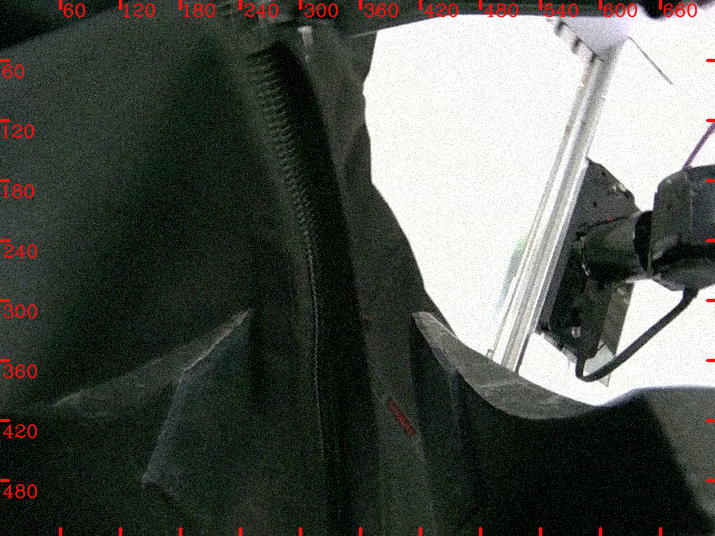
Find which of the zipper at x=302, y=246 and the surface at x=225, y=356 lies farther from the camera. the zipper at x=302, y=246
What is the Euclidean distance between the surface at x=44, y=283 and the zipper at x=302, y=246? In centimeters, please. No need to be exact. 10 cm
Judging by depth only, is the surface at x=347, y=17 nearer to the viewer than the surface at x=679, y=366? yes
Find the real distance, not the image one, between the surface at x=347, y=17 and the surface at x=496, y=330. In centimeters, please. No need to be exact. 33 cm
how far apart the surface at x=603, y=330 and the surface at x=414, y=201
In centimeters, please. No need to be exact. 24 cm
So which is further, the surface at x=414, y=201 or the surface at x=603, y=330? the surface at x=603, y=330
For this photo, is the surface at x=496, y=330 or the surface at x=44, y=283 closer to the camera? the surface at x=44, y=283
